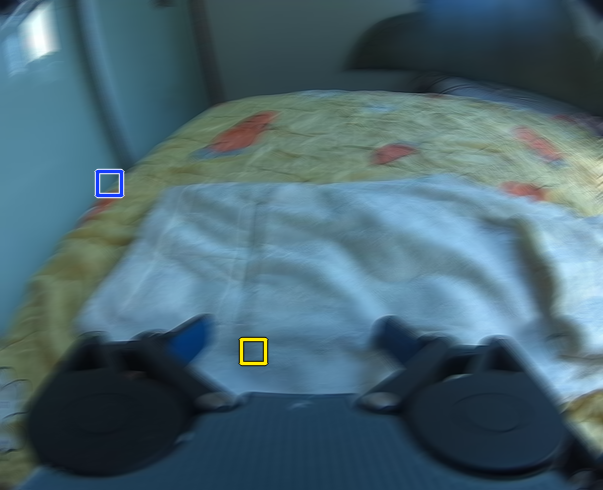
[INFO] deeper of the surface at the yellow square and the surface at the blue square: the surface at the blue square
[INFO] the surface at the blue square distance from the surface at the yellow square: 0.894 meters
